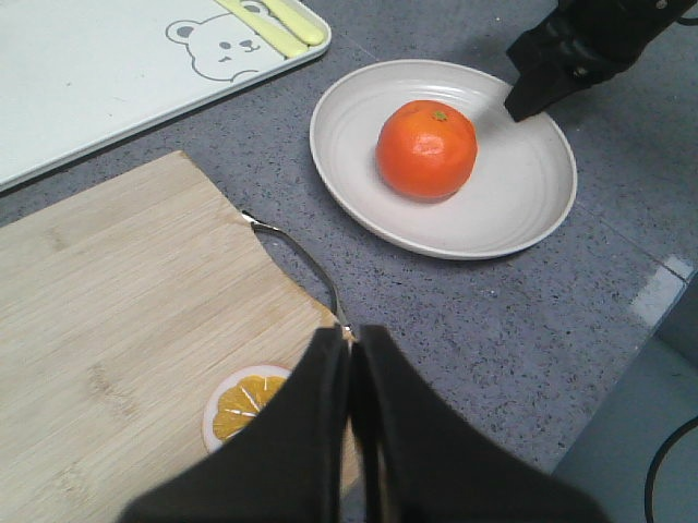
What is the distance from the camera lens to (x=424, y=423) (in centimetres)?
7.9

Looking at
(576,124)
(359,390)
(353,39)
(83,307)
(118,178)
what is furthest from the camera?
(353,39)

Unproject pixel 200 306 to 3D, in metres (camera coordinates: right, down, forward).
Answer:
(-0.085, 0.040, 0.305)

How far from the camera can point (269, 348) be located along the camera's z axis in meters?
0.296

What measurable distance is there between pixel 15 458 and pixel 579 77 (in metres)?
0.414

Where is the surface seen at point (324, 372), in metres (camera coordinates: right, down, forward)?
(-0.005, 0.025, 0.099)

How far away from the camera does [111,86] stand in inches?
16.55

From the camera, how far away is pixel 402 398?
0.286 feet

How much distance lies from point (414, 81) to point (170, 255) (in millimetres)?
263

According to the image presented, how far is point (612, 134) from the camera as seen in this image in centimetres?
47.1

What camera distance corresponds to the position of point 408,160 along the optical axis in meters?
0.367

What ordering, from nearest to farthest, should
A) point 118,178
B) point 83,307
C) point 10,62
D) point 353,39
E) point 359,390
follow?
point 359,390, point 83,307, point 118,178, point 10,62, point 353,39

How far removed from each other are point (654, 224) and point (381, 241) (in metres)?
0.215

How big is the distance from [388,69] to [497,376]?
26.9 centimetres

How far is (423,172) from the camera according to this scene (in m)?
0.368

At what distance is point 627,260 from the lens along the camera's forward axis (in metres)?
0.387

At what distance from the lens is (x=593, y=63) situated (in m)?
0.375

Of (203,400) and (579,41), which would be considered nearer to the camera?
(203,400)

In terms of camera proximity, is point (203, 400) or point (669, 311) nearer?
point (203, 400)

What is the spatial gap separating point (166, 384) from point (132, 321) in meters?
0.042

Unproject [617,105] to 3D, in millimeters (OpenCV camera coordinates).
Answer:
(247, -122, 498)

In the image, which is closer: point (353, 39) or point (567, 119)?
point (567, 119)

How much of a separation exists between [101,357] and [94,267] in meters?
0.058
